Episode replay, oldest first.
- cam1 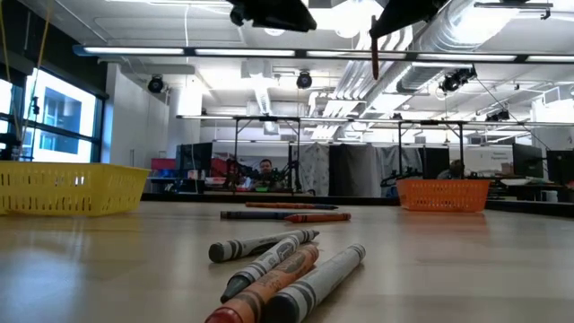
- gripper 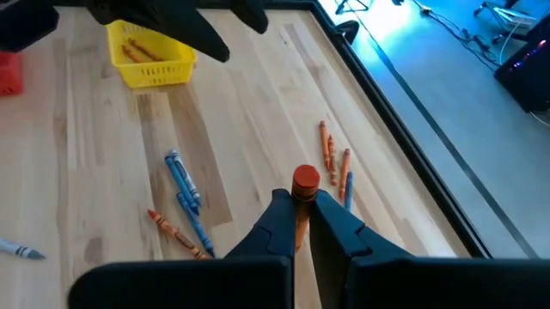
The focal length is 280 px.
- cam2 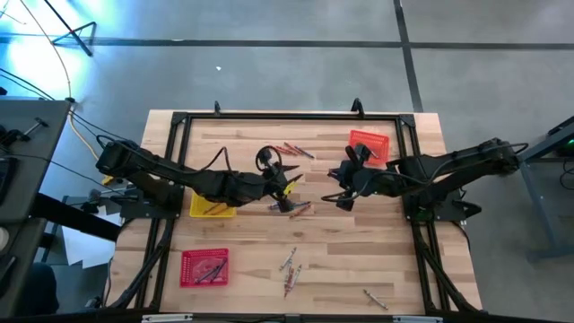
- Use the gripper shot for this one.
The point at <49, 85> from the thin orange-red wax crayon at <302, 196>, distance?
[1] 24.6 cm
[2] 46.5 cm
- 2
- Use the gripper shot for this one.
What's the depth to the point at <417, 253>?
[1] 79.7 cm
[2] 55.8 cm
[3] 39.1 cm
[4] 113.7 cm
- 3
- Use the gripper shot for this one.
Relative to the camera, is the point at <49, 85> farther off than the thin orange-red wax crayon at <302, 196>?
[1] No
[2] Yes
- 2
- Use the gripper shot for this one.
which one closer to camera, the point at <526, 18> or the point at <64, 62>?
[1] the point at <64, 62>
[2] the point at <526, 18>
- 1
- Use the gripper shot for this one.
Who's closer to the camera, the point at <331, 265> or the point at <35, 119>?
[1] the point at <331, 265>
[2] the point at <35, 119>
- 1
